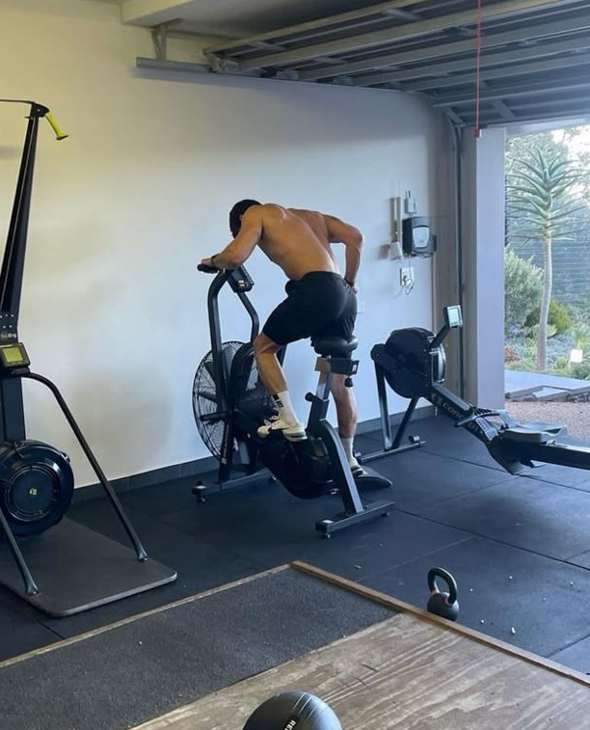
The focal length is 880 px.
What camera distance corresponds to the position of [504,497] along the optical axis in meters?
5.33

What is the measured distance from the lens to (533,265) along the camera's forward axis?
8.23 m

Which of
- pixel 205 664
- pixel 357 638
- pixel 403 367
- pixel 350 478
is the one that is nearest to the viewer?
pixel 357 638

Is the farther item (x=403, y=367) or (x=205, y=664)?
(x=403, y=367)

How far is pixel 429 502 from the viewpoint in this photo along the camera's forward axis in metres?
5.25

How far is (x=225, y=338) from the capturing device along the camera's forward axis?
19.4 feet

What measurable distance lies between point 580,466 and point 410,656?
222 cm

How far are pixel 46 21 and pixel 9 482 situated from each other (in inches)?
102

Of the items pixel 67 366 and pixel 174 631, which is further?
pixel 67 366

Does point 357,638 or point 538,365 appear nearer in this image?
point 357,638

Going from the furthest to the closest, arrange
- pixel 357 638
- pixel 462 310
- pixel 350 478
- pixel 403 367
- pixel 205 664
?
pixel 462 310
pixel 403 367
pixel 350 478
pixel 205 664
pixel 357 638

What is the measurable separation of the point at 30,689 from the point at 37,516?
4.72 ft

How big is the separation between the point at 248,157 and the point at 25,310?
6.25 ft

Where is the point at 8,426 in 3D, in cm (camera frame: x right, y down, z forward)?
(-146, 32, 447)

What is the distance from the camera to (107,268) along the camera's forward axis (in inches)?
210

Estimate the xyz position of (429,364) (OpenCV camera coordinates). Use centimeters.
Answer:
(87, -1, 568)

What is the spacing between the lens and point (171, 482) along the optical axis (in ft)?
18.8

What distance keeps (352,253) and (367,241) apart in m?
1.46

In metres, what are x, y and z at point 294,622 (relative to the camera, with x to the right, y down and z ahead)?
(0.00, 1.04, 3.57)

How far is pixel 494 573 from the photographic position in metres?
4.18

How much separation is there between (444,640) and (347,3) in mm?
3726

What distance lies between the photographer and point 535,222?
320 inches

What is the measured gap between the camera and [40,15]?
16.1 ft
